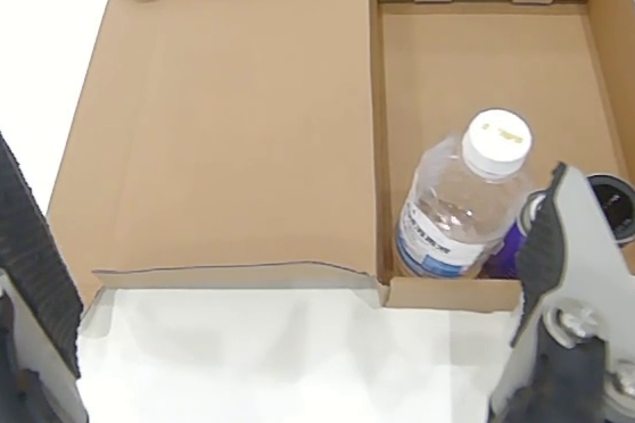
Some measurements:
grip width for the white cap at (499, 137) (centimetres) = 3
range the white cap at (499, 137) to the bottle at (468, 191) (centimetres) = 4
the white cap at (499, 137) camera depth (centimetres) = 26
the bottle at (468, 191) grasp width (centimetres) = 6
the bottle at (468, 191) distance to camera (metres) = 0.29
